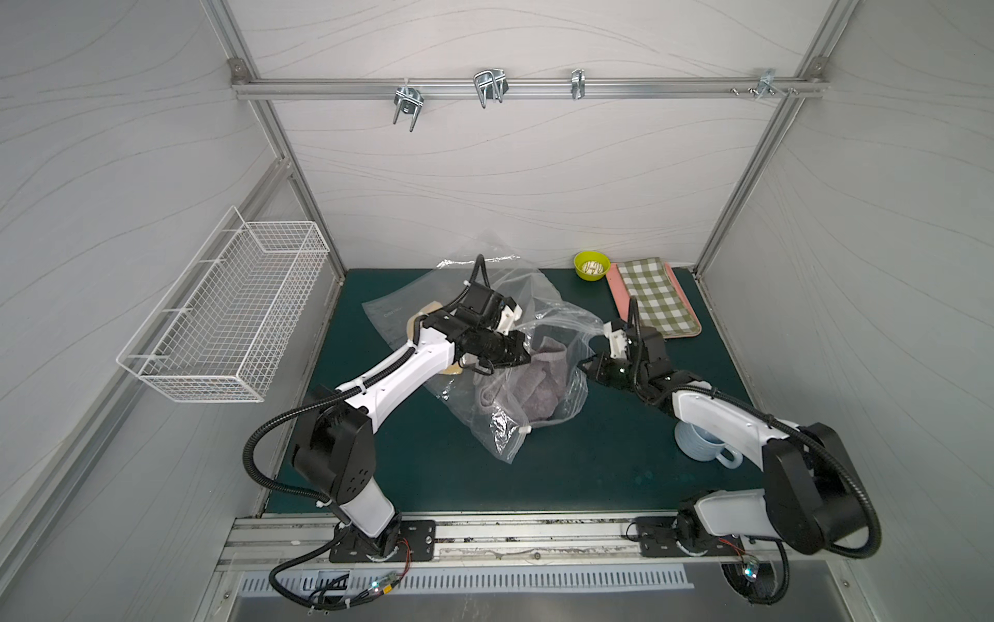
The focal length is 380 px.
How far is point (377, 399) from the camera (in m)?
0.476
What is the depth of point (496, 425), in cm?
79.8
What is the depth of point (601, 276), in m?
1.205
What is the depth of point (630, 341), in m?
0.712
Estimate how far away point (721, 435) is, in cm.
55.5
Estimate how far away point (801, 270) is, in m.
0.861
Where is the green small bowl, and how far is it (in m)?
(590, 265), 1.213 m
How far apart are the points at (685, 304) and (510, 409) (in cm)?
66.5
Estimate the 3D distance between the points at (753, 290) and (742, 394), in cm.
31.7
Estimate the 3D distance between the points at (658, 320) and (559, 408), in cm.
44.0
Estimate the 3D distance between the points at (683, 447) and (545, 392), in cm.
33.3
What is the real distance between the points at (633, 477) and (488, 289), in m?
0.539
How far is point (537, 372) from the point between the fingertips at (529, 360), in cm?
4.8
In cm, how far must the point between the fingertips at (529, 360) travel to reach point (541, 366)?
5.3
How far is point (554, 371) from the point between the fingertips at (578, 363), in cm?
6.0
